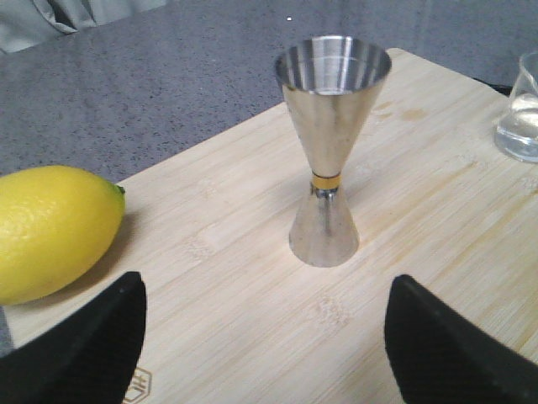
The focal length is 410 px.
The lateral shift required before the jaws line up with the lemon is 99 millimeters left.
The depth of the lemon is 202 millimeters.
